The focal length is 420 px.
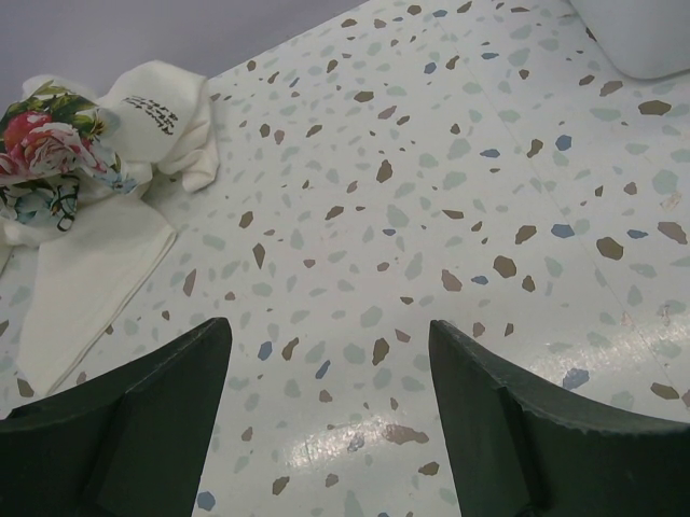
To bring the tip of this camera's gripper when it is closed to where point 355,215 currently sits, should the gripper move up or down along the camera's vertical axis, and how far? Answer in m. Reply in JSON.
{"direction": "up", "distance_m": 0.065}

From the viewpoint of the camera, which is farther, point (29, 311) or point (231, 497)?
point (29, 311)

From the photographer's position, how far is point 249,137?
0.457 m

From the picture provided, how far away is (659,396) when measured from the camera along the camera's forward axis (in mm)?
246

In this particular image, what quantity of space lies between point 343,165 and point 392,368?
19.7 centimetres

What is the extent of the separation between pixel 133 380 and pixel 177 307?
1.047 feet

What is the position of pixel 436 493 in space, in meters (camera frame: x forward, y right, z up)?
(0.260, 0.053, -0.145)

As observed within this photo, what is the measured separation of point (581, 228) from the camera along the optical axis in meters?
0.303

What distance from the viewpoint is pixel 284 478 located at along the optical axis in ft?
0.959

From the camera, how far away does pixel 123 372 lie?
0.094m

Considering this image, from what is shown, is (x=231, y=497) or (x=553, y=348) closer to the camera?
(x=553, y=348)

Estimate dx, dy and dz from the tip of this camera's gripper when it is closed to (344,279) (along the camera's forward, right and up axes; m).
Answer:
(0.197, 0.002, 0.010)

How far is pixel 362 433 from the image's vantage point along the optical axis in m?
0.289

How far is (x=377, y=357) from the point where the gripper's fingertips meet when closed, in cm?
16.9

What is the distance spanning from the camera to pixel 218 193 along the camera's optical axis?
43.5 cm

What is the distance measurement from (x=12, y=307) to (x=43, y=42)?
30.7 cm

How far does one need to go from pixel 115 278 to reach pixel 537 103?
42.9 cm

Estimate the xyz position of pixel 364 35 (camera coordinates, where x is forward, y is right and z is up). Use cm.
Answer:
(47.1, 1.5, 25.6)

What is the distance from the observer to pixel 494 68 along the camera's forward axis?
0.393 m

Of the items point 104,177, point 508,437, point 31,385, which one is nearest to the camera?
point 508,437

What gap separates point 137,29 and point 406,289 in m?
0.453

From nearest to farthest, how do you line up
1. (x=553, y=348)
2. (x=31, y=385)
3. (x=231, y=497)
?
1. (x=553, y=348)
2. (x=231, y=497)
3. (x=31, y=385)

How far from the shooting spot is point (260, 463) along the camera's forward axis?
0.991ft

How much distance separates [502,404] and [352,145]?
35.5 centimetres

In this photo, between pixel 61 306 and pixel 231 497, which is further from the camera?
pixel 61 306

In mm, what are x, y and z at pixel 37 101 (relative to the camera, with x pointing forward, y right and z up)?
(340, -257, 131)

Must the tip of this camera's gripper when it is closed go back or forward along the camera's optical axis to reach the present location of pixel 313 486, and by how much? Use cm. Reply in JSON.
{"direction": "forward", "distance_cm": 13.6}
